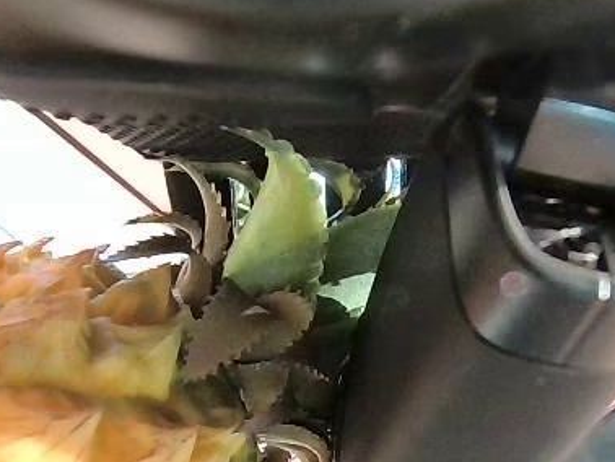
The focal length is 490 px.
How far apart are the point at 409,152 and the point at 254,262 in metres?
0.033

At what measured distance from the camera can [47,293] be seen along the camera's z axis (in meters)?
0.092

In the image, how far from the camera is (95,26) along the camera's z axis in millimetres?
53

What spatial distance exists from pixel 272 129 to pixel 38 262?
6.0 centimetres

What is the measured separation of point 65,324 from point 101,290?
13mm

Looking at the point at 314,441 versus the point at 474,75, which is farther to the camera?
the point at 314,441

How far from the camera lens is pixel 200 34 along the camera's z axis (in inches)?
2.09

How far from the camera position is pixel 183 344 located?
8.6 cm

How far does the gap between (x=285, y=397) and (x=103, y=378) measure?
0.105 ft

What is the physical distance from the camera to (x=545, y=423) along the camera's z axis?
0.060 m

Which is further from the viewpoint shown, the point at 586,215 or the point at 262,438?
the point at 262,438

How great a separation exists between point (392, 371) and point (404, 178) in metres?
0.036

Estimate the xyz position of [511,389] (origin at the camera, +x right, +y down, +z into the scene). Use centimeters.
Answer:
(2.5, 1.9, 5.7)

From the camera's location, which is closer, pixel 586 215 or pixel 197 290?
pixel 586 215

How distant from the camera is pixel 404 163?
0.277 ft

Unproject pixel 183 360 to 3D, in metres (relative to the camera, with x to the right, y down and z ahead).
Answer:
(-0.022, 0.023, 0.085)

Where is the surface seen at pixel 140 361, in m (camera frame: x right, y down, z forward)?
(-0.029, 0.022, 0.082)

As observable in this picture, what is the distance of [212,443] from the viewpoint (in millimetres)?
81

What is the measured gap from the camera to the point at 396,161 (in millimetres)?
85

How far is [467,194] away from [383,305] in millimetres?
22

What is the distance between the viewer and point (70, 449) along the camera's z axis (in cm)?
7.5
